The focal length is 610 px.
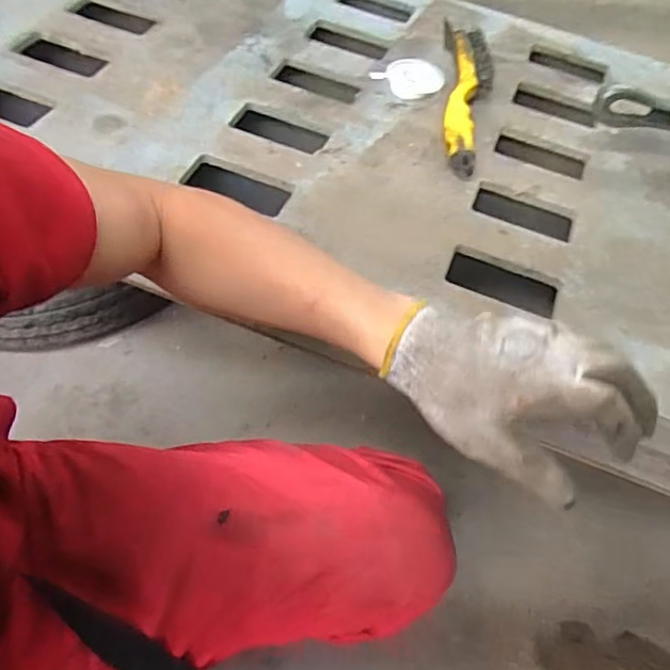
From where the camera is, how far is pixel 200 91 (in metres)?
0.721

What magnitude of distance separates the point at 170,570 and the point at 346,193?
39.7 cm

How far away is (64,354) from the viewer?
1.017 m

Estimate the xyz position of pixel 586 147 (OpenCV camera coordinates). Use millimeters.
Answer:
(300, -223, 731)

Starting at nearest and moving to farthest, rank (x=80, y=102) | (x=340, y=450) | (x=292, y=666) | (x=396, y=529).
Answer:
(x=396, y=529) → (x=340, y=450) → (x=80, y=102) → (x=292, y=666)

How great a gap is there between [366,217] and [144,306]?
55.9 cm

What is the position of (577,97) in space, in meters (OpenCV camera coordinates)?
(0.319, -0.312, 0.805)

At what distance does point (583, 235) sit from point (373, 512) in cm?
35.9

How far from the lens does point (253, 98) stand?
72.2 cm

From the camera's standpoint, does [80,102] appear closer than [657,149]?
Yes

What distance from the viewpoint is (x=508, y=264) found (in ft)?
2.013

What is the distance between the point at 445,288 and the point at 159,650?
39.6 cm

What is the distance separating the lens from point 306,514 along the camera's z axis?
1.773 feet

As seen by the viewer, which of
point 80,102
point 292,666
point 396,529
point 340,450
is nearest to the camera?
point 396,529

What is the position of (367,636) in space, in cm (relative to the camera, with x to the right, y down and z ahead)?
(3.1, 28.4, 57.8)

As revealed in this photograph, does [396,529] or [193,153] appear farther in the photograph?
[193,153]

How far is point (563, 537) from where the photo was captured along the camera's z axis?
2.784 feet

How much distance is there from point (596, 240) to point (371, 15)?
0.481 m

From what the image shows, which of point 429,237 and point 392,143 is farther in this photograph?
point 392,143

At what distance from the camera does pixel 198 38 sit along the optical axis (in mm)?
787

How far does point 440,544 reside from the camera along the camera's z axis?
1.846ft

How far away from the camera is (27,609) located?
0.488 meters

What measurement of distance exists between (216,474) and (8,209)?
0.324 m
